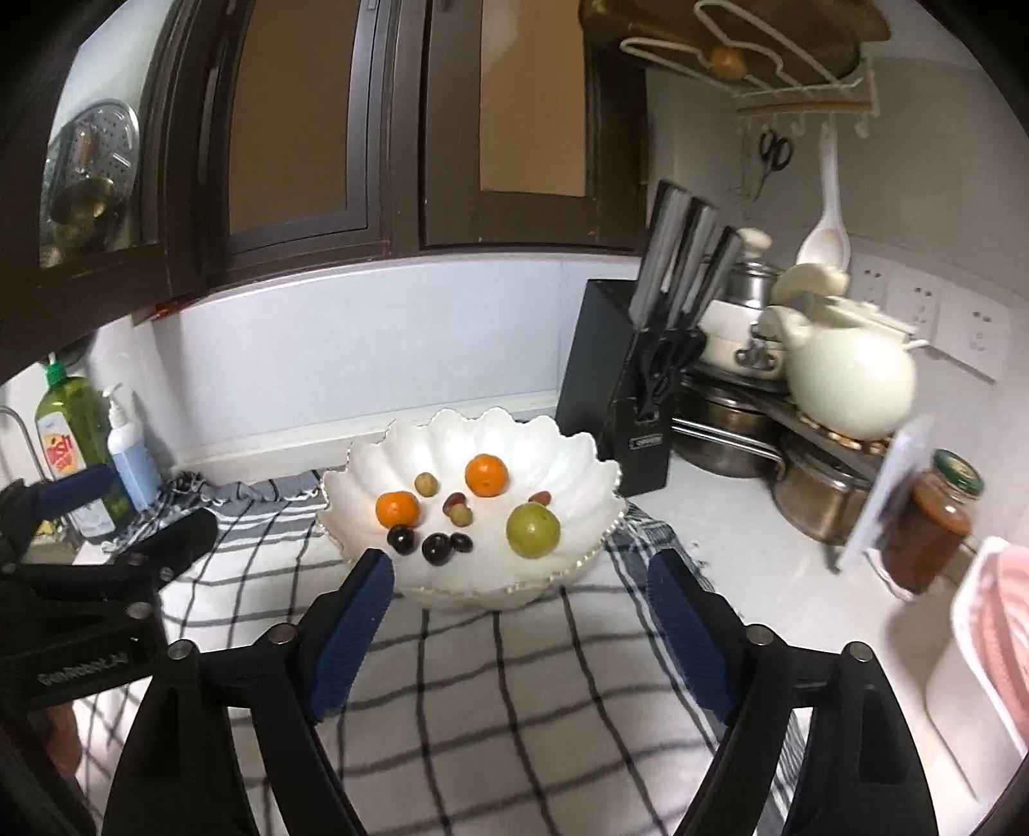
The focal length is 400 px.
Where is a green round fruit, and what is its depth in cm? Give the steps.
Position in the image: (533, 530)
Edge pixels: (512, 550), (551, 511)
Size in pixels = sqrt((551 - 512)^2 + (550 - 511)^2) = 55 px
Real size: about 4.8 cm
Depth = focal length * real size / size in pixels = 400 * 4.8 / 55 = 34.9 cm
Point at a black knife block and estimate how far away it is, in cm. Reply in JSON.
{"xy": [617, 385], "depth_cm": 38.1}
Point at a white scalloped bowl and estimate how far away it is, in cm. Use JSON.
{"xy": [528, 443], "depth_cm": 46.4}
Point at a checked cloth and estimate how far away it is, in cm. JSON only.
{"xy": [514, 694], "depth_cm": 23.9}
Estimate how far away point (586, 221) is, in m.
0.53
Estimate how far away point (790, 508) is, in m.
0.39
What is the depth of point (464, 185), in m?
0.45
